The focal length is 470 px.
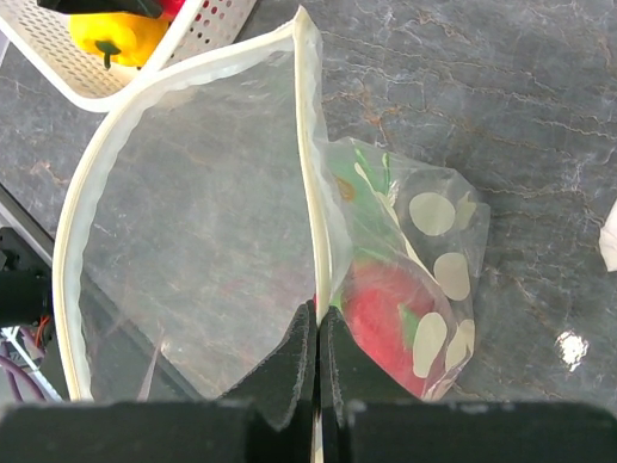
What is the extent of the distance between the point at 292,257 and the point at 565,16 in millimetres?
269

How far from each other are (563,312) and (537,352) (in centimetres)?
3.3

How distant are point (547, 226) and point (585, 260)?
0.109 feet

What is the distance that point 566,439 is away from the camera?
0.101ft

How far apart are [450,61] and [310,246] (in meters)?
0.18

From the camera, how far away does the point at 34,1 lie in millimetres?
520

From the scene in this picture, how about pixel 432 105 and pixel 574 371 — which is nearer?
pixel 574 371

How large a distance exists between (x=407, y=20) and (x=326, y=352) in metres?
0.33

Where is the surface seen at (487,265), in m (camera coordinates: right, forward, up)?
(0.129, 0.329, -0.024)

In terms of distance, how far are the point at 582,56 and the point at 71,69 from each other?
42.1 cm

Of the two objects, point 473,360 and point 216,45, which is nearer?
point 473,360

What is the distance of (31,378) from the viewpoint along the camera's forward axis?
0.56 meters

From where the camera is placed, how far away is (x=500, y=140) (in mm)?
329

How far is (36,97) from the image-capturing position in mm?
568

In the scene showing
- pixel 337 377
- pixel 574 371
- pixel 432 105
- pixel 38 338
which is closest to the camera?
pixel 337 377

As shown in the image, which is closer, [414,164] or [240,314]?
[414,164]

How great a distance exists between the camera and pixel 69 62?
448mm

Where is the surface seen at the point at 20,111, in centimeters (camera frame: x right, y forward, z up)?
(-34.8, 58.0, 14.5)

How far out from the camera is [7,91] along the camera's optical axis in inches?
23.39

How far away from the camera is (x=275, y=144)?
1.365 ft

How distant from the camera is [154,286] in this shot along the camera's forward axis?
1.582ft

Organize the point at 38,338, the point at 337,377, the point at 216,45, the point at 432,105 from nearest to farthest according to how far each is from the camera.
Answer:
the point at 337,377, the point at 432,105, the point at 216,45, the point at 38,338

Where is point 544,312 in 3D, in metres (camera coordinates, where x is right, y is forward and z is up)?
(0.162, 0.311, -0.055)
